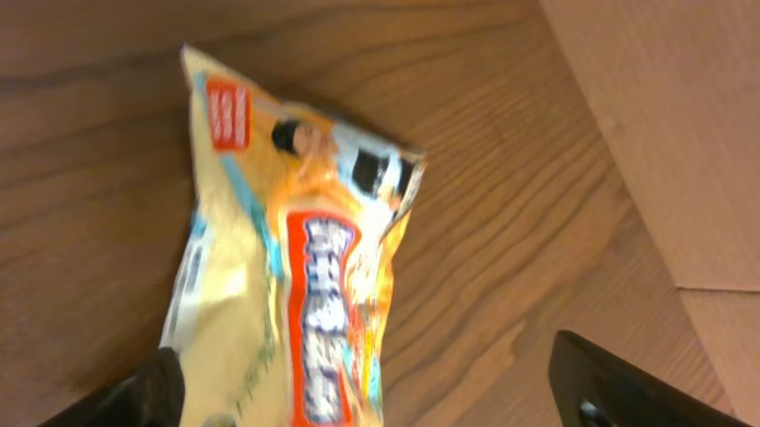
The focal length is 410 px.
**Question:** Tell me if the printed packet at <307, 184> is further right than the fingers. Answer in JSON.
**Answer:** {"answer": false}

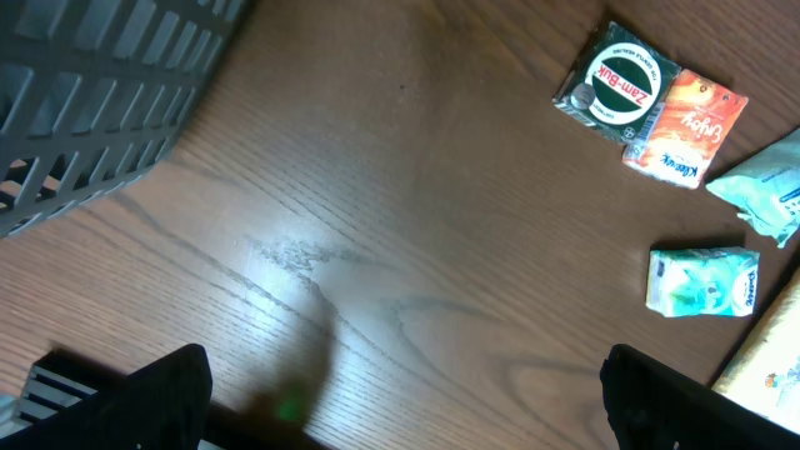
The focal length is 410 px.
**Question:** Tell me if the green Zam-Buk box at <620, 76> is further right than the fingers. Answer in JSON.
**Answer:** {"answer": true}

